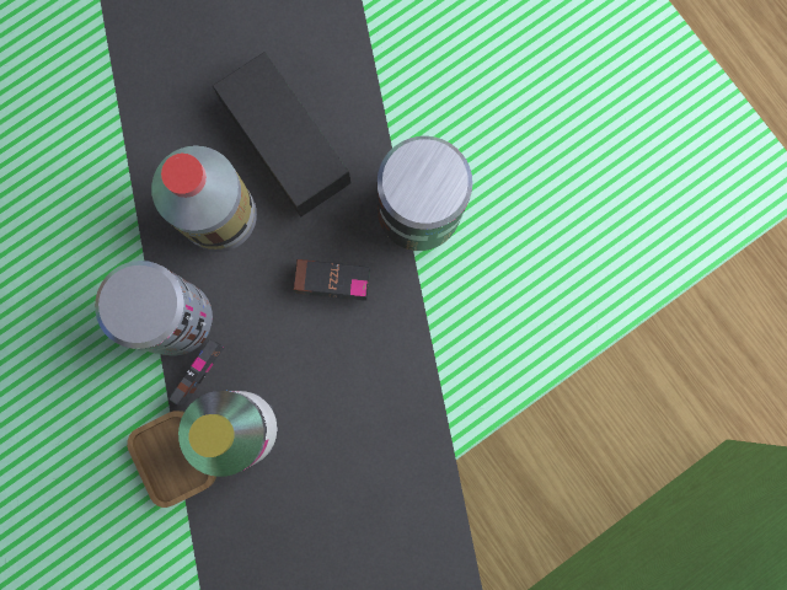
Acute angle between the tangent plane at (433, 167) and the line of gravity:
90°
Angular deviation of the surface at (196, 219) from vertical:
35°
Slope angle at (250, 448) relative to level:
56°
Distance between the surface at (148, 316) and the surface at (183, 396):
109 millimeters
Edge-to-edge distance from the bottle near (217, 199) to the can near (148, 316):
33 millimeters
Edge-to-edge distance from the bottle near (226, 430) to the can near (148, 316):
48 millimeters
